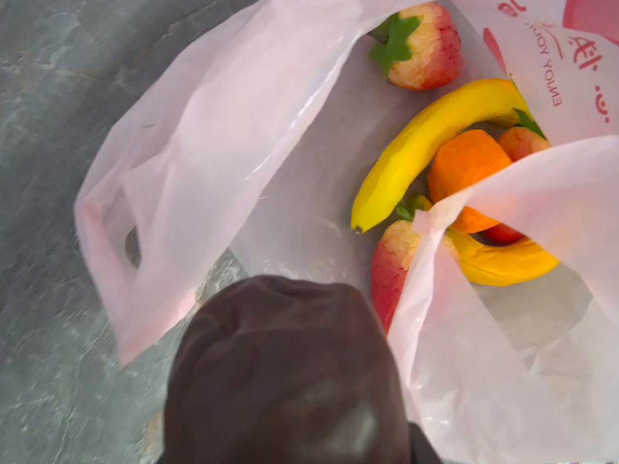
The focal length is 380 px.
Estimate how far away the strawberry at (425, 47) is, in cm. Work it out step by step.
True span ~ 5.4 cm
Opposite edges: (379, 64), (458, 35)
Apparent span = sqrt((458 - 379)**2 + (64 - 35)**2) = 84 px
Depth = focal length * true span / apparent span = 380 * 5.4 / 84 = 24.4 cm
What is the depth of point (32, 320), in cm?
20.4
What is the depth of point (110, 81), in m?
0.224
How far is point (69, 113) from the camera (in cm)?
21.7
